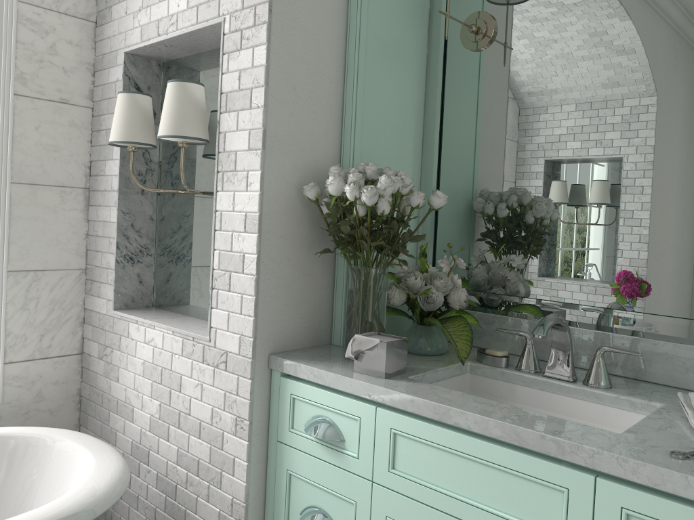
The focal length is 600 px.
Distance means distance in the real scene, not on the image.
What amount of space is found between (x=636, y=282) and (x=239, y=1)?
157 centimetres

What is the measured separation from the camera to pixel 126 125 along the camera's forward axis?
2306 mm

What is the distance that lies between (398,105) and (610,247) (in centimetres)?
92

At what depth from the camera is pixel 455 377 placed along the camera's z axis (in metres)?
1.97

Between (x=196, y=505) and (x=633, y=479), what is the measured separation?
4.92ft

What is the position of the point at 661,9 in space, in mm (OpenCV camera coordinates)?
(971, -698, 1855)

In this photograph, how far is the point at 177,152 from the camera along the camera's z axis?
8.41 ft

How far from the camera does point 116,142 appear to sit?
7.56ft

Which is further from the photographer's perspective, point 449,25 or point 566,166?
point 449,25

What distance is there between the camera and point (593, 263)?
198 cm

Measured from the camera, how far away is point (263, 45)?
1.91 meters

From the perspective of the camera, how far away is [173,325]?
2.27 metres

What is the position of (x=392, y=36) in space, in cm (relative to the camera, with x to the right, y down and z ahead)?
(17, -75, 226)

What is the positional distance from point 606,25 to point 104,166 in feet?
6.74

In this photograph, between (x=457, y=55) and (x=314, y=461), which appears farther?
(x=457, y=55)

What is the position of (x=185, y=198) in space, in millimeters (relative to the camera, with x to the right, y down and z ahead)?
(-678, -154, 2519)

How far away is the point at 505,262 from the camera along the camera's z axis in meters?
2.19

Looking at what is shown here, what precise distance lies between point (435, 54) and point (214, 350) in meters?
1.42

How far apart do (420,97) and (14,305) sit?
189cm

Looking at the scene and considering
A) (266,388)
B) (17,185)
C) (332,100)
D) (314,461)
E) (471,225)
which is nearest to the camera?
(314,461)

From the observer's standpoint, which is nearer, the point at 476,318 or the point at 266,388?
the point at 266,388

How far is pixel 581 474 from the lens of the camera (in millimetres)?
1283

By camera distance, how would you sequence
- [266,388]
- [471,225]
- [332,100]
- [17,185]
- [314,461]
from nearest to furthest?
[314,461]
[266,388]
[332,100]
[471,225]
[17,185]
